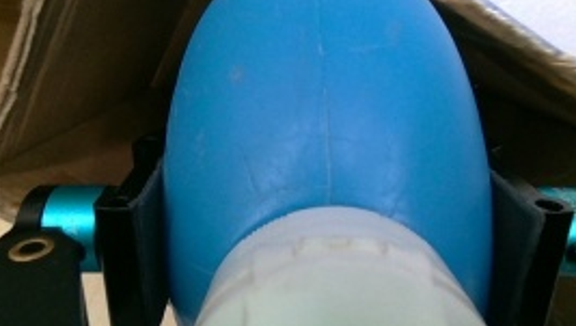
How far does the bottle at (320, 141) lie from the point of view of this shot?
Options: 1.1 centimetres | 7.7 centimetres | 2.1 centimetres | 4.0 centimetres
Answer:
7.7 centimetres
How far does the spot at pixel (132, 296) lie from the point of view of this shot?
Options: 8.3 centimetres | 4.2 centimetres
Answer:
8.3 centimetres
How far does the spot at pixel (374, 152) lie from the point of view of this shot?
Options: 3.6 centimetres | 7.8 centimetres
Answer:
7.8 centimetres
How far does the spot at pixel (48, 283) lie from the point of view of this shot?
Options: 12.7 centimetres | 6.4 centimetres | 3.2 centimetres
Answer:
6.4 centimetres
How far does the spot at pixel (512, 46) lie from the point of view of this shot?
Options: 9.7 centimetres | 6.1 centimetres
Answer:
9.7 centimetres
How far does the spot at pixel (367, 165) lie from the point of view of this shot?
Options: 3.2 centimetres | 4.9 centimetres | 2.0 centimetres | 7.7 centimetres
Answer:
7.7 centimetres
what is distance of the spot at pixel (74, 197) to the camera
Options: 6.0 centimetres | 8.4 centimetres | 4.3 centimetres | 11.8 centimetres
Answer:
8.4 centimetres
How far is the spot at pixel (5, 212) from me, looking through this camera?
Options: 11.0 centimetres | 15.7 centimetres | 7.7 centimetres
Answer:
11.0 centimetres
